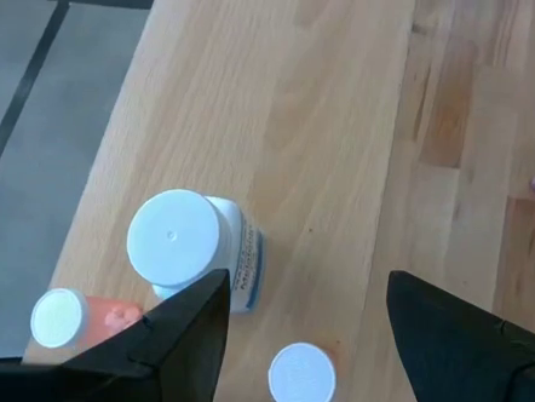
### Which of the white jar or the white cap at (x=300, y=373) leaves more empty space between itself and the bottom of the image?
the white jar

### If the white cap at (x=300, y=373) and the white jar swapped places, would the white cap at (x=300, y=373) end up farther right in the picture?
no

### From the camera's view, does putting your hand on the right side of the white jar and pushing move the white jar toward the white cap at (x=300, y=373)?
no

